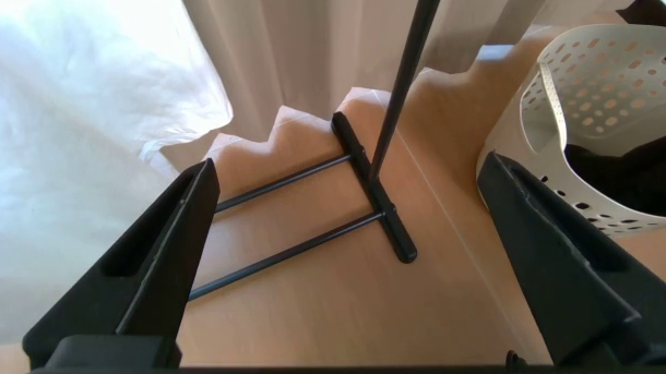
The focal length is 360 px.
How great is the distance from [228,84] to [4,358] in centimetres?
72.4

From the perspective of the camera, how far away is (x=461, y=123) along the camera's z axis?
3.148 feet

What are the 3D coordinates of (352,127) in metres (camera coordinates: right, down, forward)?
(0.047, -0.159, 0.942)

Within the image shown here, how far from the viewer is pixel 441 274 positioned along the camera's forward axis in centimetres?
79.3

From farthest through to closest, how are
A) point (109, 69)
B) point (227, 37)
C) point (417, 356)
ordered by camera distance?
point (417, 356), point (227, 37), point (109, 69)

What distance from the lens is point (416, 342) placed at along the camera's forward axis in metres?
0.73

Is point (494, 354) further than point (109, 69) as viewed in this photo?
Yes

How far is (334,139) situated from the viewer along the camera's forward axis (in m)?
0.93

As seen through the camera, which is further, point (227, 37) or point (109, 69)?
point (227, 37)

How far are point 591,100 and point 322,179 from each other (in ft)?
2.12

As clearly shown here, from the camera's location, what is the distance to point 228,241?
2.671ft

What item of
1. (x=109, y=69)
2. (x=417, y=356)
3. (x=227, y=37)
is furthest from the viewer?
(x=417, y=356)

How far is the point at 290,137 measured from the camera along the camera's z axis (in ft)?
3.06

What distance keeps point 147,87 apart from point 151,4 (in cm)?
10.7

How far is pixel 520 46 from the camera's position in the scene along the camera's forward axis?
107.3cm

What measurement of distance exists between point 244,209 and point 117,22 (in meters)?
0.55

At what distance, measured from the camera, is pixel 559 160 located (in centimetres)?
53.6

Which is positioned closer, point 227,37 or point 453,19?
point 227,37

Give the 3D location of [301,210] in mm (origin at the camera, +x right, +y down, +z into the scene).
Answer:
(-77, 56, 848)

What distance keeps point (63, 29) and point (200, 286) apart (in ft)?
1.89

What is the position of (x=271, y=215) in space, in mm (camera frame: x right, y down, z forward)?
(-149, 66, 842)

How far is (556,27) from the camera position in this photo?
1.06 metres

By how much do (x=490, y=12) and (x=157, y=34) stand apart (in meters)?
0.72
